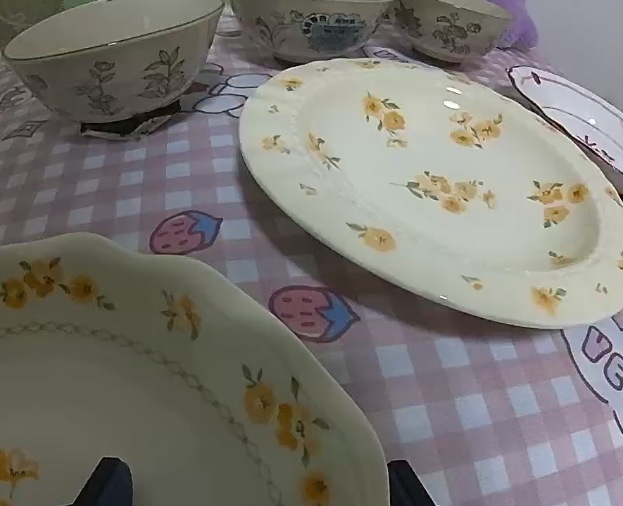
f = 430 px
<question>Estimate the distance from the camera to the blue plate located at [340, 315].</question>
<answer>can't see any blue plate</answer>
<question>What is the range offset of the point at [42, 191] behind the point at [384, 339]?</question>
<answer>4.4 centimeters</answer>
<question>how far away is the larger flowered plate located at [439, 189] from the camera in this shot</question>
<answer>21.6 centimeters</answer>
